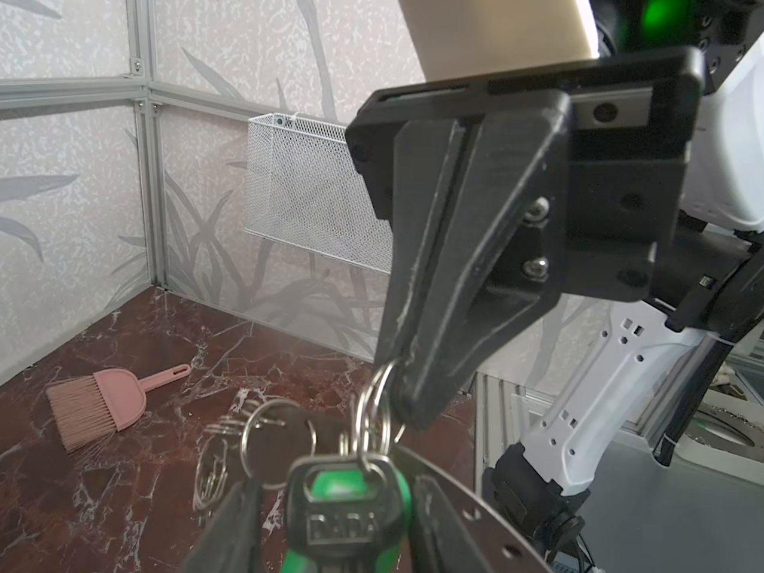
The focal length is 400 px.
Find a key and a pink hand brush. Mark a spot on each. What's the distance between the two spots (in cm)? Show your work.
Key: pixel (345, 527), depth ≈ 8.1 cm
Pink hand brush: pixel (98, 405), depth ≈ 59.5 cm
Gap across the image ≈ 37.5 cm
Depth gap = 59.5 - 8.1 = 51.4 cm
Total distance = sqrt(gap across the image^2 + depth gap^2) = sqrt(37.5^2 + 51.4^2) = 63.6 cm
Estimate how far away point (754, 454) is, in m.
0.680
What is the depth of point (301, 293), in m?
0.861
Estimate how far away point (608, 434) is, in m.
0.402
